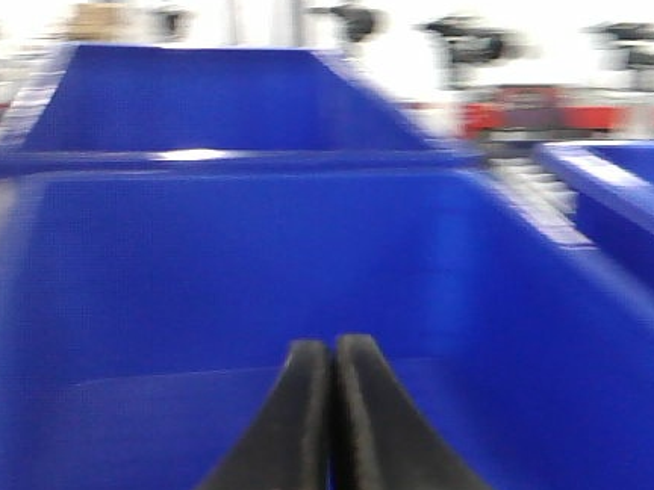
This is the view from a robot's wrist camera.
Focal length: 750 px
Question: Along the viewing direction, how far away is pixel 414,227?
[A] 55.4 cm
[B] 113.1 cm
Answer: A

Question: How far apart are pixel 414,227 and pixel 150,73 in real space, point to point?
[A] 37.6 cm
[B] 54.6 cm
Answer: B

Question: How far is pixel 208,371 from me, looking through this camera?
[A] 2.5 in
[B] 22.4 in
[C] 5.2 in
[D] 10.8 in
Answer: B

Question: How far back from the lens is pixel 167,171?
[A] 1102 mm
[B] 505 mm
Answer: B

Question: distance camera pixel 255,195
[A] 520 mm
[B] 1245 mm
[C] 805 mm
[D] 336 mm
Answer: A

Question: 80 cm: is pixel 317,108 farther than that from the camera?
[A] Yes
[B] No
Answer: A

